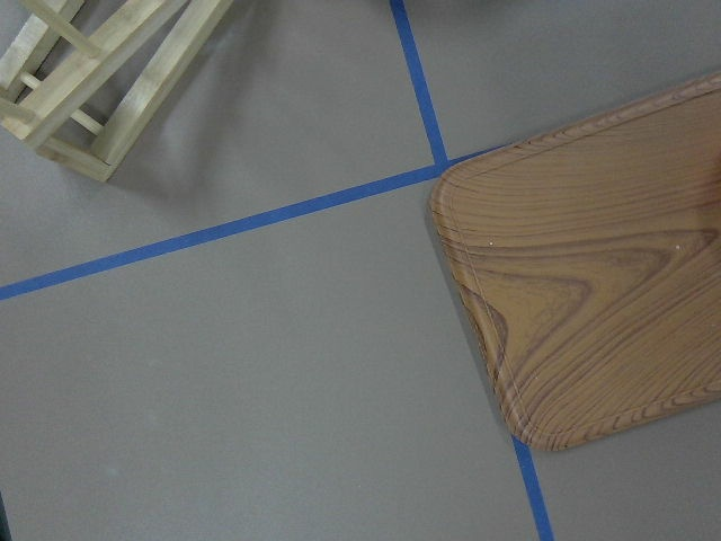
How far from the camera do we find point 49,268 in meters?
0.414

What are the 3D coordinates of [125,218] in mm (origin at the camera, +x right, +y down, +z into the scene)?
(-185, -44, 411)

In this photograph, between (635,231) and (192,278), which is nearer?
(635,231)

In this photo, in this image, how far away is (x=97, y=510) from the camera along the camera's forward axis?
1.319 feet

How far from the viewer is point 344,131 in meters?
0.402

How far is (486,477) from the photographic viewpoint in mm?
381

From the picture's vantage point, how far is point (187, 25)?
0.395 meters

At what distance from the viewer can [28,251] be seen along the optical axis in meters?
0.415

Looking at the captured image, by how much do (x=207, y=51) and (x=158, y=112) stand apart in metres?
0.062

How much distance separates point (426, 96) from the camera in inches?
15.67

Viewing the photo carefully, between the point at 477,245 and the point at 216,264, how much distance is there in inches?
7.76

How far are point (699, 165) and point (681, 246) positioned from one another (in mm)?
59

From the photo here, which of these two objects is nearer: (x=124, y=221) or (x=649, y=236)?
(x=649, y=236)

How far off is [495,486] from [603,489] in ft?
0.250

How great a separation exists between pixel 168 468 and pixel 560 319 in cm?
31.2

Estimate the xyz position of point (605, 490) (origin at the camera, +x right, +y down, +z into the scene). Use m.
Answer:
(0.175, 0.155, 0.374)

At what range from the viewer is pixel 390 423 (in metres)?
0.388

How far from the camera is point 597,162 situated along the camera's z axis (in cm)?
37.5

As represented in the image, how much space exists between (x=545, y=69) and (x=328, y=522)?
1.228ft

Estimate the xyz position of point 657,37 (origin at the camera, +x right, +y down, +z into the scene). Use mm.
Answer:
(219, -175, 386)

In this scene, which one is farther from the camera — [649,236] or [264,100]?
[264,100]
